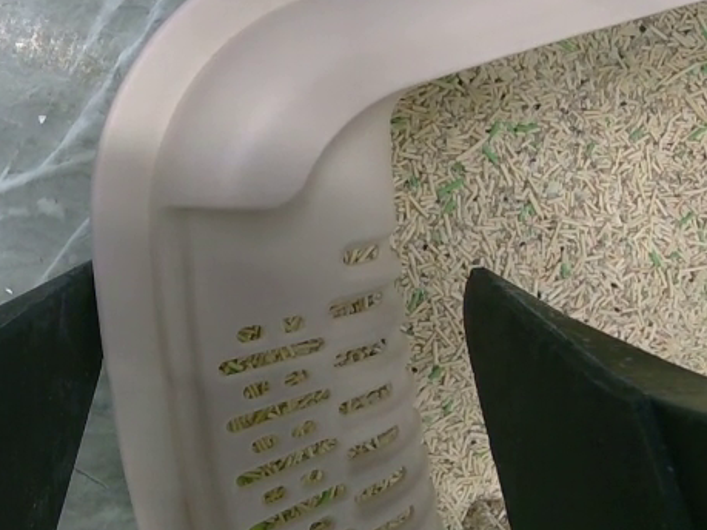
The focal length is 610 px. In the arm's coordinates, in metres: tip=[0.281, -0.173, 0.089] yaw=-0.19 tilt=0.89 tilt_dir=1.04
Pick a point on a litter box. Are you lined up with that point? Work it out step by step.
Litter box: at (256, 348)
Spot straight below the gripper: (289, 277)
Error right in the picture ≈ -0.012 m
Error up in the picture ≈ -0.013 m
Picture right, in the arm's axes = (cos(yaw), sin(yaw)) = (cos(-0.19), sin(-0.19)) = (0.982, -0.189)
Picture up, in the arm's axes = (-sin(yaw), cos(yaw)) = (0.189, 0.982)
Move = error right × picture right + error up × picture up = -0.012 × (0.982, -0.189) + (-0.013) × (0.189, 0.982) = (-0.014, -0.010) m
Target = tip + move = (0.281, -0.173) + (-0.014, -0.010) = (0.267, -0.183) m
Length of the move = √((-0.014)² + (-0.010)²) = 0.017 m
Lined up (within 0.02 m)? 0.017 < 0.02, so yes
